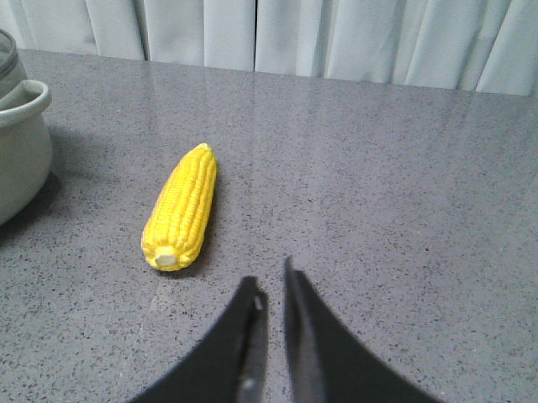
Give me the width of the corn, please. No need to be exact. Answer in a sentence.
From the image, the width of the corn is estimated at 2 inches.
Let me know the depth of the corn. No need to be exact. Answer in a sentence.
As far as I can tell, the corn is 14 inches from the camera.
